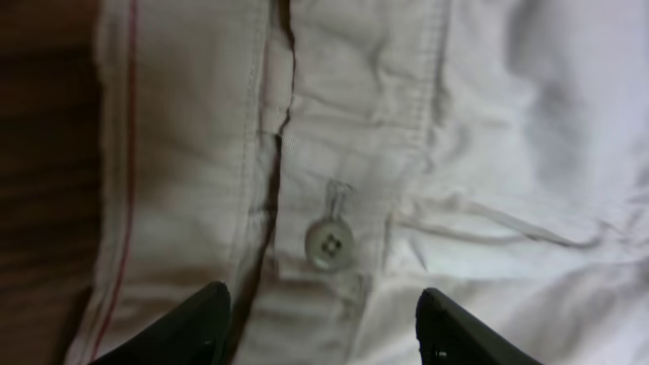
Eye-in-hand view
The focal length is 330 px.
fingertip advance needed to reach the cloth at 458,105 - 6 centimeters
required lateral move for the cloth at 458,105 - Right
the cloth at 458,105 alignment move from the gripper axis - 5 centimeters right, 4 centimeters up
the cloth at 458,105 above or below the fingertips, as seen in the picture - Above
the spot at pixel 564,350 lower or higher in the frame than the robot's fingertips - Lower
